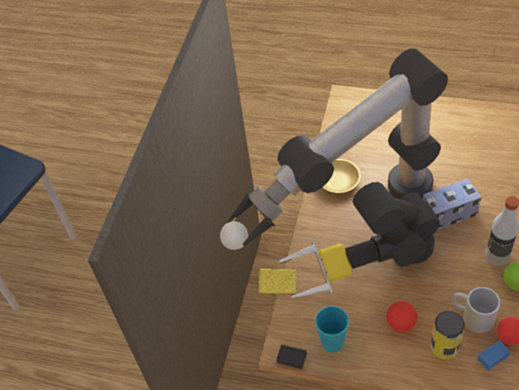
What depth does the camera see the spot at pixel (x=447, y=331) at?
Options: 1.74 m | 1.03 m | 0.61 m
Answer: 1.74 m
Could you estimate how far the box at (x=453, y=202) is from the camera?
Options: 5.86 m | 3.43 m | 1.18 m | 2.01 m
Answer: 2.01 m
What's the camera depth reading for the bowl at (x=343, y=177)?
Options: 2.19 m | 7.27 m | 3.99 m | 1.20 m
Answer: 2.19 m
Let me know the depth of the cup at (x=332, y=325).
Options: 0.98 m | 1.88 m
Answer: 1.88 m
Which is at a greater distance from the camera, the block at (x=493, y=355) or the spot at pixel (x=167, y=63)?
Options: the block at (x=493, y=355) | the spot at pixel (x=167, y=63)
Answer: the spot at pixel (x=167, y=63)
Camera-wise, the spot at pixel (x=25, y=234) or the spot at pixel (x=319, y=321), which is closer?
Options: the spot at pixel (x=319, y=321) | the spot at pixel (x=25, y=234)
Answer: the spot at pixel (x=319, y=321)
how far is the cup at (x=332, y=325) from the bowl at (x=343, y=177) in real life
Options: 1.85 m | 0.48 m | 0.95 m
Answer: 0.48 m
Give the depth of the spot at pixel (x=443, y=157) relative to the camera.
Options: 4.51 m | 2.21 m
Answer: 2.21 m
